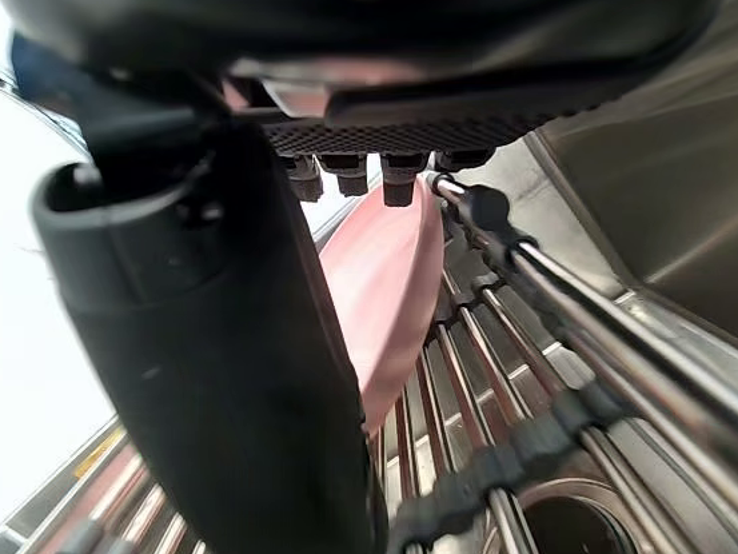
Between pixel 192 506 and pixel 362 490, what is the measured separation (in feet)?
0.09

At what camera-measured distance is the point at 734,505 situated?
0.232 feet

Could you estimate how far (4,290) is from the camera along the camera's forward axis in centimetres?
51.8

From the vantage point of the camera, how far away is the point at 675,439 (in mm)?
76

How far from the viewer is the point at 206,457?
0.06m

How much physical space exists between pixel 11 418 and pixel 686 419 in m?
0.76

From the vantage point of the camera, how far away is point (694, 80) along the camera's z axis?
19.5cm

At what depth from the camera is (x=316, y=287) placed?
0.214ft

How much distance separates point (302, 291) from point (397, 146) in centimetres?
3.3

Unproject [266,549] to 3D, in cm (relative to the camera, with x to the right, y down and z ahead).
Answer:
(-1.7, 4.4, 6.6)

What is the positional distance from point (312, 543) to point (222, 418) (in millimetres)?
29

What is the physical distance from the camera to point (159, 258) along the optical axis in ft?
0.16

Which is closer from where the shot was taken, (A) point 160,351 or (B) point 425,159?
(A) point 160,351

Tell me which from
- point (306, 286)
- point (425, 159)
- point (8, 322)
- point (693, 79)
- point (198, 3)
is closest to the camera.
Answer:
point (198, 3)

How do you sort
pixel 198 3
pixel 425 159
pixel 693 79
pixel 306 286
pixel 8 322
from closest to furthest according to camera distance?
pixel 198 3 → pixel 306 286 → pixel 425 159 → pixel 693 79 → pixel 8 322

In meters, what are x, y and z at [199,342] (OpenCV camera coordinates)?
(-0.022, 0.008, 0.053)

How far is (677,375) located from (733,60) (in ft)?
0.65

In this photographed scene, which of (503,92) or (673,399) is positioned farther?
(673,399)

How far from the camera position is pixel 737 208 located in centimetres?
20.8

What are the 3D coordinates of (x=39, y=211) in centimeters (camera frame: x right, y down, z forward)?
(-3.8, -0.8, 4.9)

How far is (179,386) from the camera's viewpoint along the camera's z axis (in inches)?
2.15

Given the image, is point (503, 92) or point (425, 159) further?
point (425, 159)

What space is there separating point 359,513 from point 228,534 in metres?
0.02
